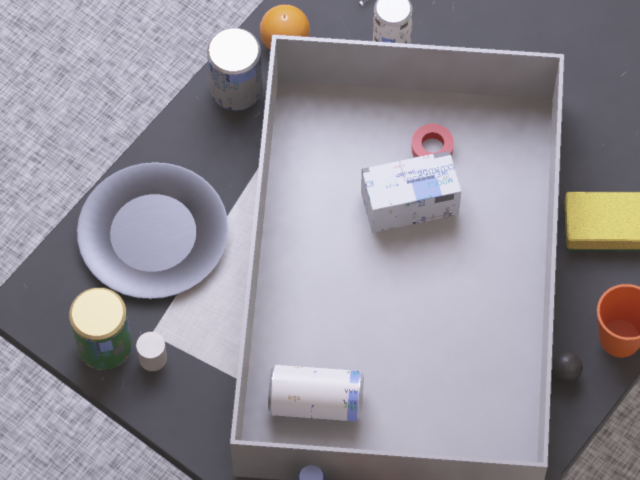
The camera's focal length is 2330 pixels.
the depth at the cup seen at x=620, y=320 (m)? 3.14 metres
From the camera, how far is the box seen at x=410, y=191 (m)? 3.15 metres
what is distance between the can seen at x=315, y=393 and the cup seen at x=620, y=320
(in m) 0.44 metres
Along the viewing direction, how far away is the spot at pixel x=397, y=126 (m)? 3.27 metres
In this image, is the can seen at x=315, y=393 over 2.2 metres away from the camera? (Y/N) Y
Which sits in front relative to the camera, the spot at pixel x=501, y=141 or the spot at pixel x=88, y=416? the spot at pixel x=501, y=141
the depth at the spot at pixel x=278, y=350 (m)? 3.12 metres
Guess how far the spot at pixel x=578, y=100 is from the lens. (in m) 3.29 metres
